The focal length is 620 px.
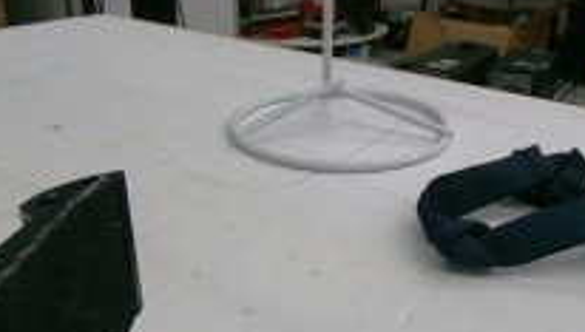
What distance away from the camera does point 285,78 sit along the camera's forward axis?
49.2cm

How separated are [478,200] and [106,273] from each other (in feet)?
0.692

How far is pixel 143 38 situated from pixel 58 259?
0.572 m

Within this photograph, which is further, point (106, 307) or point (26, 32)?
point (26, 32)

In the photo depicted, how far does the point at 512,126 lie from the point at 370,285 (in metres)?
0.203

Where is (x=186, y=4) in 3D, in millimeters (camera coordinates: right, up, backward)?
(-423, 657, -2569)

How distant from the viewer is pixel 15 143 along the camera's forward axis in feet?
1.207

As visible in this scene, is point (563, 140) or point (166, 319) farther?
point (563, 140)

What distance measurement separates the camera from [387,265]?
0.788ft

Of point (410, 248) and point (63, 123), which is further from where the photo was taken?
point (63, 123)

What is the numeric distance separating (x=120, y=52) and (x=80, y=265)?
1.701ft

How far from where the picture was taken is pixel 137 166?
0.334 m

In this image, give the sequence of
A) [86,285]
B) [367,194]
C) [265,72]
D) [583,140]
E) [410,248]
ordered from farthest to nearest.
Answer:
1. [265,72]
2. [583,140]
3. [367,194]
4. [410,248]
5. [86,285]

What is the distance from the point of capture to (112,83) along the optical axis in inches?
18.72

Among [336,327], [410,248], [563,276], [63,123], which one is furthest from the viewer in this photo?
[63,123]

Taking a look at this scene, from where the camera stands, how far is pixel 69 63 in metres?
0.533

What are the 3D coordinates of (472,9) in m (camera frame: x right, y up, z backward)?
(0.847, 0.732, -2.820)

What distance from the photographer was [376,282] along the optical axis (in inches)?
9.05

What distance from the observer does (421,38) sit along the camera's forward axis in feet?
9.113

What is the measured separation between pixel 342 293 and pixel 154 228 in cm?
9.2

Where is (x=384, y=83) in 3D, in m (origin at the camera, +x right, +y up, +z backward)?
(0.072, 0.064, -0.474)

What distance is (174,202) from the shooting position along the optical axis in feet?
0.965
